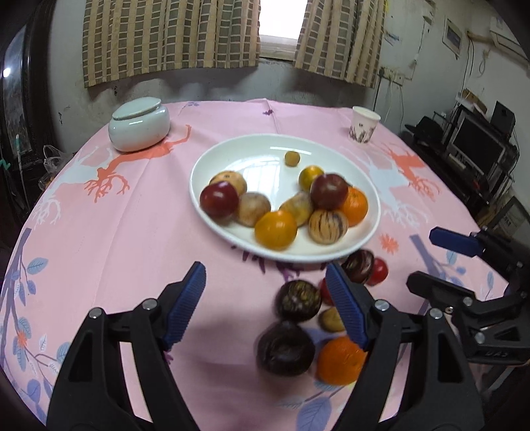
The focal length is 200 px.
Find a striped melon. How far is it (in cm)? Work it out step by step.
Pixel: (328, 227)
Edge pixels: (307, 226), (347, 228)
Span in pixels = √((347 − 307)² + (228 − 226)²) = 40 px
Actual span ≈ 4.2 cm
Depth = focal length × actual span / span in pixels = 200 × 4.2 / 40 = 21.0 cm
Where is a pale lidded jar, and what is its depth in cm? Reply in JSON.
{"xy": [139, 123], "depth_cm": 30.0}
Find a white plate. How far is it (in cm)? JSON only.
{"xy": [258, 149], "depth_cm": 33.9}
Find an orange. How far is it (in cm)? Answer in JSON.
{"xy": [341, 360], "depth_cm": 11.2}
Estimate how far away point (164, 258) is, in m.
0.192
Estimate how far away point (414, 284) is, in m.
0.103
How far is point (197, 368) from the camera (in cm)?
12.4
